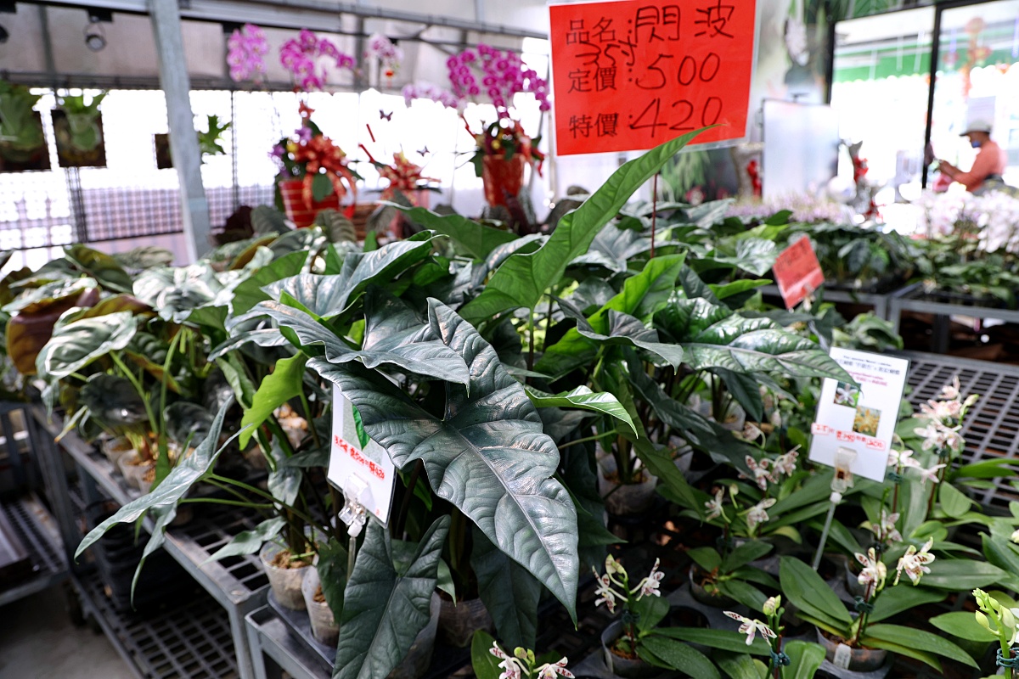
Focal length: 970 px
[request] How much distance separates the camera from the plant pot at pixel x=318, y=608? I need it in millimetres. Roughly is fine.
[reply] 966 millimetres
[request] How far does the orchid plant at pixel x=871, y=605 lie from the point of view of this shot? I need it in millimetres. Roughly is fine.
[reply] 946 millimetres
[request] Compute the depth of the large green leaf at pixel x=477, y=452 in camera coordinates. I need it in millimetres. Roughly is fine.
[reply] 764 millimetres
